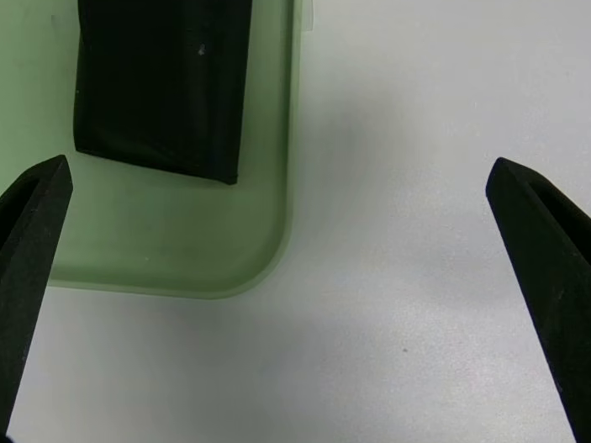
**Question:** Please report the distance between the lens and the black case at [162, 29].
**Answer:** About 18.5 centimeters.

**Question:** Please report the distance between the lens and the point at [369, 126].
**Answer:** About 22.3 centimeters.

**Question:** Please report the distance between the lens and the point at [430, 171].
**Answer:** About 22.3 centimeters.

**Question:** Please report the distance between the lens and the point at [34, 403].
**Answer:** About 24.5 centimeters.

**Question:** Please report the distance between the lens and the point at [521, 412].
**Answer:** About 23.0 centimeters.

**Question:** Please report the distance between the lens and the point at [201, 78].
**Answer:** About 18.6 centimeters.

